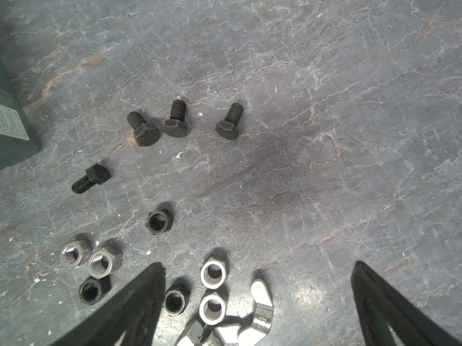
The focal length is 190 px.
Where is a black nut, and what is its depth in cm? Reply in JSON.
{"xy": [94, 289], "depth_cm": 18.2}
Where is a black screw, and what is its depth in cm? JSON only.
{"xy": [175, 127], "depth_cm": 18.9}
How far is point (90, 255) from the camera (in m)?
0.193
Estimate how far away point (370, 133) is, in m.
0.207
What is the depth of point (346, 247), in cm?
19.1
